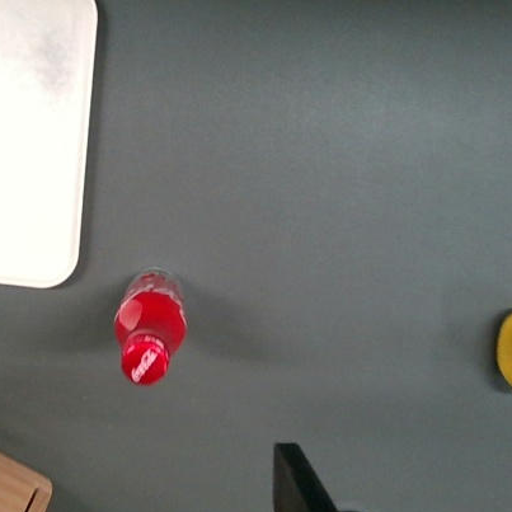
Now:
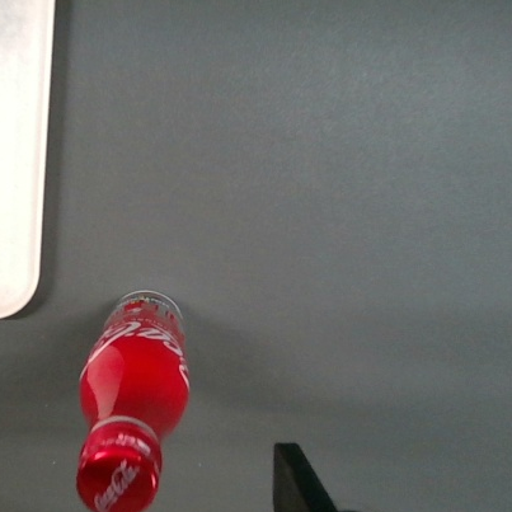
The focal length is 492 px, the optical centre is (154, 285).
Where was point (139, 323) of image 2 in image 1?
[152, 285]
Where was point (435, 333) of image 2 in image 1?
[368, 302]
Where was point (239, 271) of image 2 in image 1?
[224, 254]
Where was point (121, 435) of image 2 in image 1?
[146, 337]
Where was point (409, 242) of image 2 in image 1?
[348, 234]
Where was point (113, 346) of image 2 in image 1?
[135, 299]
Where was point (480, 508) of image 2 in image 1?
[404, 435]
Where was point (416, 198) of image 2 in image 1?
[352, 202]
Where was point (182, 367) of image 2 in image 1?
[181, 312]
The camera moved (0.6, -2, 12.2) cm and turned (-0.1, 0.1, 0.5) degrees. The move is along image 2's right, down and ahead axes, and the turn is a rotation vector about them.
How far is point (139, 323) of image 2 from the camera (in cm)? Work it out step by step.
In image 1: (152, 285)
Lens distortion: small
Without the rotation = (152, 285) rotated by (0.1, -0.1, -0.5) degrees = (151, 284)
Parallax in y = 284 - 323 = -39 px
Pixels from centre = 284 - 285 = -1 px
Depth = (focal length · move down - pixels from centre · move ahead) / parallax = (492 · (-2) - (-1) · 12.2) / (-39) = (-984 - (-12.2)) / (-39) = -971.8 / (-39) = 24.9 cm
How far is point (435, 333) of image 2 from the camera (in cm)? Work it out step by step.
In image 1: (368, 302)
Lens distortion: small
Without the rotation = (368, 302) rotated by (0.1, -0.1, -0.5) degrees = (367, 299)
Parallax in x = 367 - 435 = -68 px
Pixels from centre = 367 - 154 = 213 px
Depth = (focal length · move right - pixels from centre · move ahead) / parallax = (492 · 0.6 - 213 · 12.2) / (-68) = (295.2 - 2598.6) / (-68) = -2303.4 / (-68) = 33.9 cm
